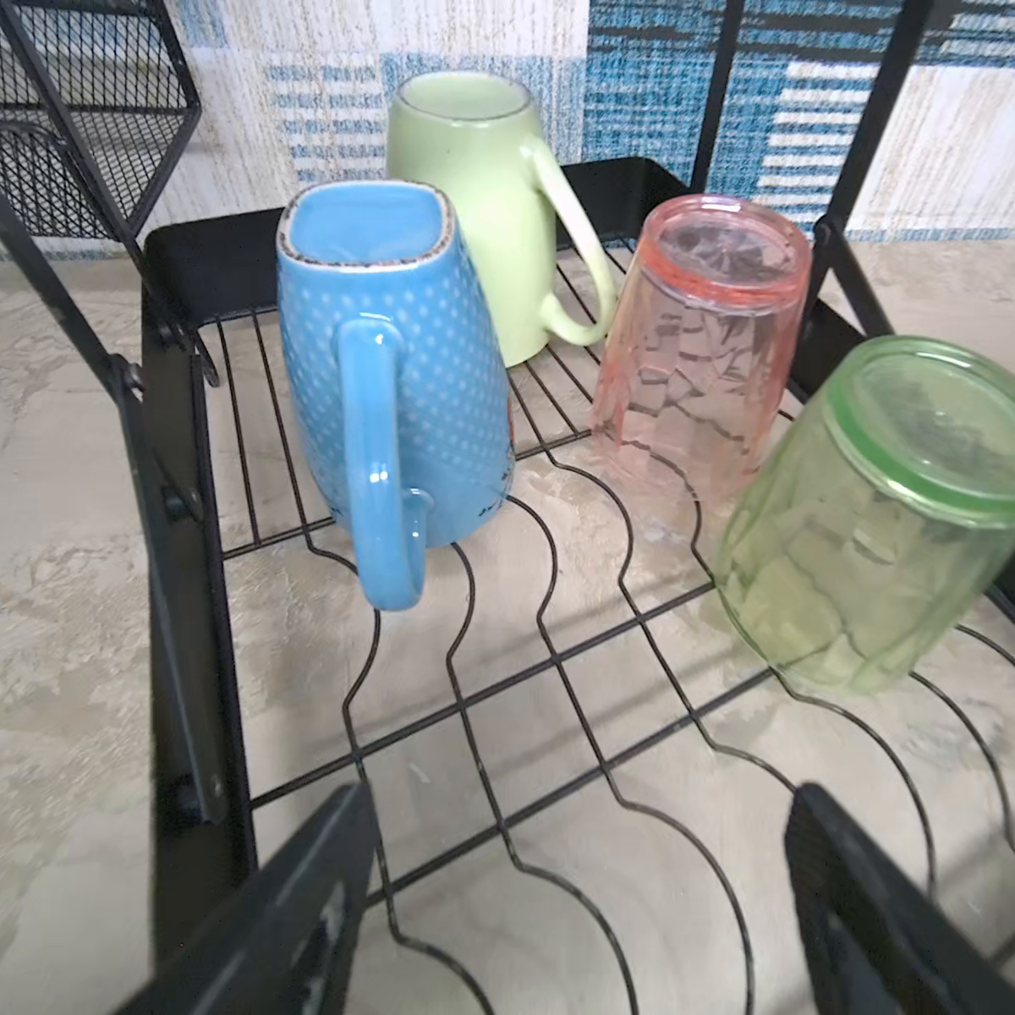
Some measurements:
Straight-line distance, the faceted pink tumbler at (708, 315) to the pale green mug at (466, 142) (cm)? 11.4
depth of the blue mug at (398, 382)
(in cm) 16.0
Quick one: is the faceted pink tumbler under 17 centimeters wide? Yep.
